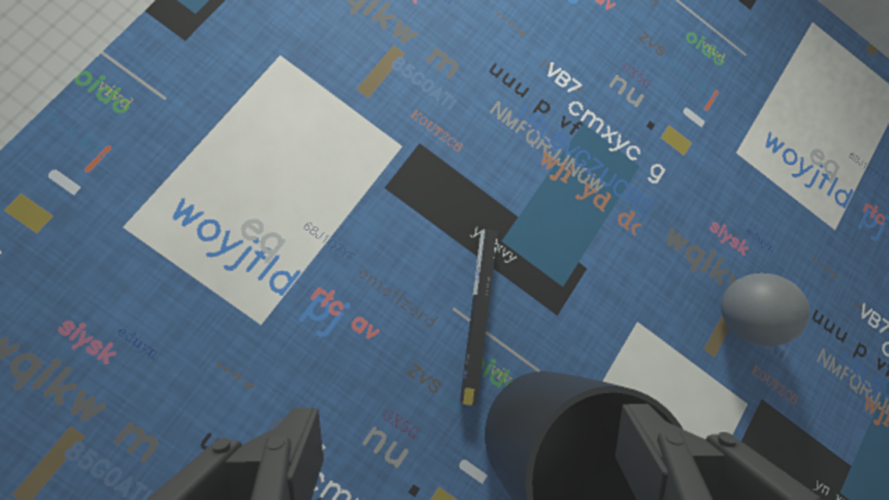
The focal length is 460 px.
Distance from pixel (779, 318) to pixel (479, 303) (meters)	0.191m
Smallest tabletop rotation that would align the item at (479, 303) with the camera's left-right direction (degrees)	82°
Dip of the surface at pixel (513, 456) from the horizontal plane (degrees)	88°
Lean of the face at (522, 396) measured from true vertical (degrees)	2°
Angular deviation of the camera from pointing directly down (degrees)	12°
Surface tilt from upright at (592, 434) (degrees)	90°
